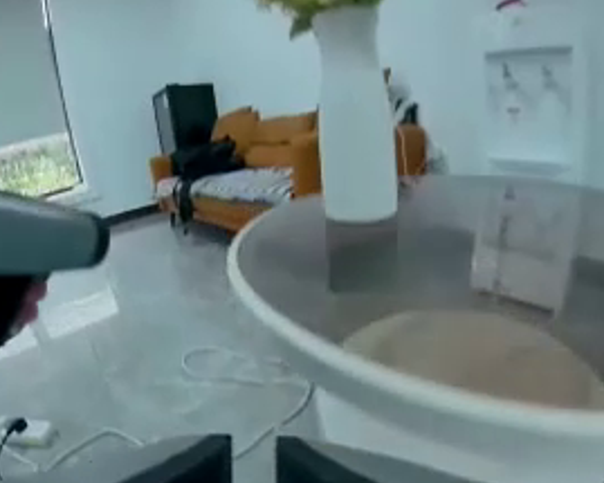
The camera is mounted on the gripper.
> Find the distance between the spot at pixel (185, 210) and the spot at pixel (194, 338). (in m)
About 1.035 m
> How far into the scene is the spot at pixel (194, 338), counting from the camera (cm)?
About 100.8 cm
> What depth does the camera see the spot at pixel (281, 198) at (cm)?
About 119.9 cm
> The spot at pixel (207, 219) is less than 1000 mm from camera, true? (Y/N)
N
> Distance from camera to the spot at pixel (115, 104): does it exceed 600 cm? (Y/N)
N
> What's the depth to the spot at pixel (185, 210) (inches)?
About 73.1 in
